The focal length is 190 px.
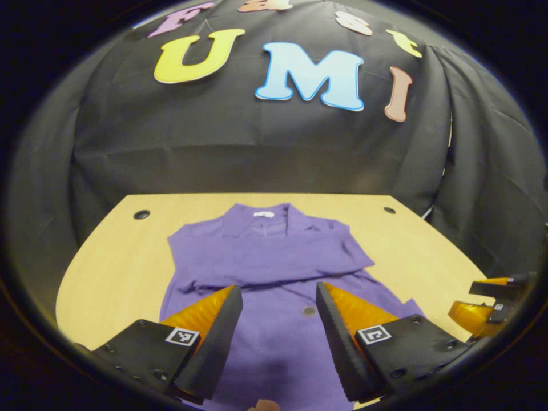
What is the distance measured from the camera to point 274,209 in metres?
0.563

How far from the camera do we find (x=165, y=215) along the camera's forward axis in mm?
497

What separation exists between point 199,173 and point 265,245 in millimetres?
447

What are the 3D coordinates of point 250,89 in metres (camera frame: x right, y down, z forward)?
(-0.085, -0.454, 0.510)

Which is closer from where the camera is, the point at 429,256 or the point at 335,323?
the point at 335,323

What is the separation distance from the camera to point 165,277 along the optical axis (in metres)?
0.289

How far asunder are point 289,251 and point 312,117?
1.717 feet

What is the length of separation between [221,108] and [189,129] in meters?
0.143

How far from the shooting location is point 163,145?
576 millimetres

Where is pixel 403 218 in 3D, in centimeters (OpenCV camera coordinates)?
(51.1, 5.4, 58.8)

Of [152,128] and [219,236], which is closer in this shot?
[219,236]

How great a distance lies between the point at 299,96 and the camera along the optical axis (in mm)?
532

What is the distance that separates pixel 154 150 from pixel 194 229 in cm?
43.3

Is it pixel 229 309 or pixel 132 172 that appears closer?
pixel 229 309

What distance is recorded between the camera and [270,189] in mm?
708

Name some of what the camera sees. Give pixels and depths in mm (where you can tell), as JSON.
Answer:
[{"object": "wooden table", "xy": [113, 257]}, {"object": "black cloth wall", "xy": [256, 148], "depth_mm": 620}]

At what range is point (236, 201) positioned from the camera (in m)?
0.627

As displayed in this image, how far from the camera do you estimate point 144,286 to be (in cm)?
25.4
